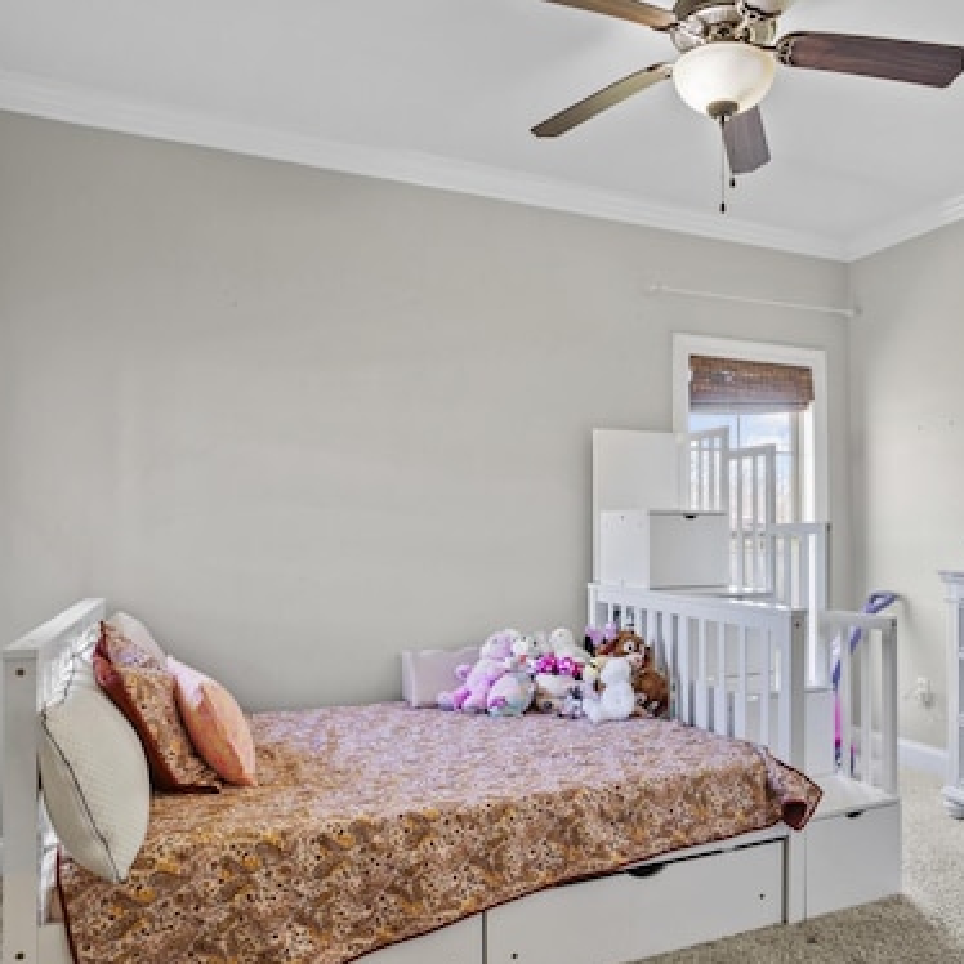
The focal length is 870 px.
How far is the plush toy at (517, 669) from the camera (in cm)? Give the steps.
Endpoints: (526, 635), (506, 716)
Actual span ≈ 29.9 cm
Apparent span = √((526 − 506)² + (716 − 635)²) = 83 px
Depth = focal length × actual span / apparent span = 870 × 29.9 / 83 = 313.4 cm
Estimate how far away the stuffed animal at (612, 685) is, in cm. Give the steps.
Endpoints: (609, 656), (609, 721)
Actual span ≈ 22.1 cm
Apparent span = 721 − 656 = 65 px
Depth = focal length × actual span / apparent span = 870 × 22.1 / 65 = 295.8 cm
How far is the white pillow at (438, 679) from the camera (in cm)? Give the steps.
Endpoints: (399, 656), (478, 656)
Actual span ≈ 30.6 cm
Apparent span = 478 − 399 = 79 px
Depth = focal length × actual span / apparent span = 870 × 30.6 / 79 = 337.0 cm
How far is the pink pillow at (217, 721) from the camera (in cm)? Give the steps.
Endpoints: (180, 661), (232, 785)
Actual span ≈ 33.8 cm
Apparent span = √((232 − 180)² + (785 − 661)²) = 134 px
Depth = focal length × actual span / apparent span = 870 × 33.8 / 134 = 219.4 cm
